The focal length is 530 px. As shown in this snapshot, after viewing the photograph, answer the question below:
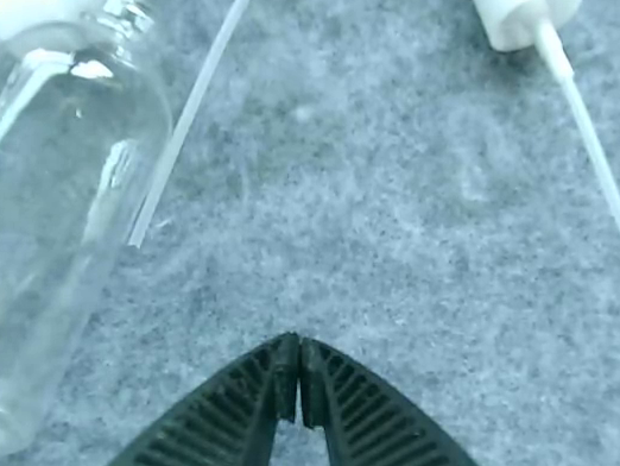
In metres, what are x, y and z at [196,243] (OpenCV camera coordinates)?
(-0.029, 0.003, 0.141)

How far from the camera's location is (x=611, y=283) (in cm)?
12.7

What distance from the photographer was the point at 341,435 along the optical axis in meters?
0.092

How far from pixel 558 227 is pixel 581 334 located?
27 mm

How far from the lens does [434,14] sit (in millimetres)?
145

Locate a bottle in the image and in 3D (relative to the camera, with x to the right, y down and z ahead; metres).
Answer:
(40, 201), at (-0.071, -0.008, 0.147)

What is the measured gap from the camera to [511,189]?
0.440ft

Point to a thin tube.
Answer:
(195, 107)

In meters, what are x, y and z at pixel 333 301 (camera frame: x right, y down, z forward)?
(0.006, 0.017, 0.134)

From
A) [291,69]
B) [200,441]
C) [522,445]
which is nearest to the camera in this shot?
[200,441]

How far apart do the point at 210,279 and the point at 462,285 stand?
6.4 cm

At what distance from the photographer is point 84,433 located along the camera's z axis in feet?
0.442

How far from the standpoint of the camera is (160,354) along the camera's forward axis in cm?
13.7

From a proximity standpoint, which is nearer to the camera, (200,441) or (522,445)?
(200,441)

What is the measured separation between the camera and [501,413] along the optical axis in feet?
0.411

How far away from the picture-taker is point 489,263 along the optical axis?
13.2 centimetres

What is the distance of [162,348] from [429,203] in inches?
3.04

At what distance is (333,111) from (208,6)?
0.046 metres
